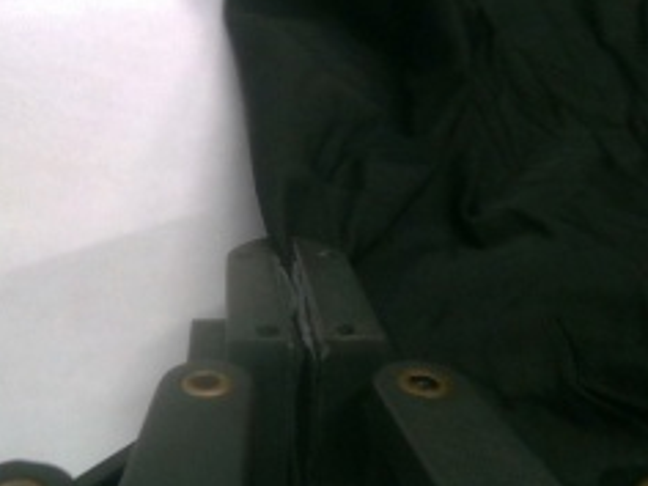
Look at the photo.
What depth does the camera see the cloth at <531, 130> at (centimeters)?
Roughly 20.7 cm.

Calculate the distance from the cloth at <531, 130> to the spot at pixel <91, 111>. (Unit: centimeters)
Roughly 14.4 cm.

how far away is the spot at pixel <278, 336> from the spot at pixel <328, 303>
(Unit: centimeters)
Roughly 1.0 cm.

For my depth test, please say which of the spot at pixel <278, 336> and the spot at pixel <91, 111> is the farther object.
The spot at pixel <91, 111>.

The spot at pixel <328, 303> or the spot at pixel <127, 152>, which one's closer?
The spot at pixel <328, 303>.

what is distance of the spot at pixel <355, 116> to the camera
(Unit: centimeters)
Roughly 16.9 cm.

